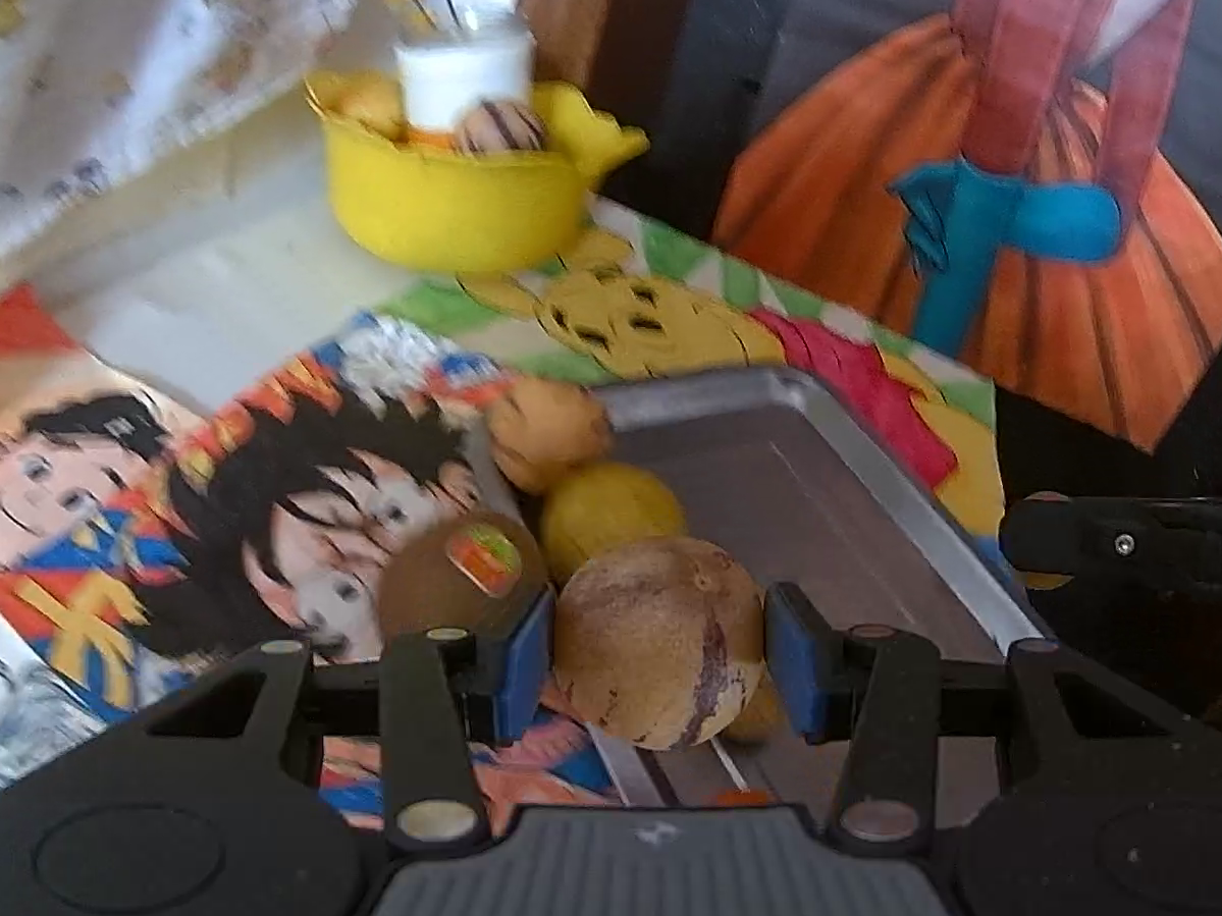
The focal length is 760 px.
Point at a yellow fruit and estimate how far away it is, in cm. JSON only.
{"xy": [609, 503], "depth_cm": 26.1}
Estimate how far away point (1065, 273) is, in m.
0.724
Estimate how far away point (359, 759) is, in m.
0.205
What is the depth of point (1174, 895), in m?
0.042
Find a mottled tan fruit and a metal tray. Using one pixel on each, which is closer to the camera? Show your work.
Mottled tan fruit: pixel (660, 628), depth ≈ 13.2 cm
Metal tray: pixel (767, 463), depth ≈ 37.7 cm
Compare the depths: 13.2 < 37.7
Closer: mottled tan fruit
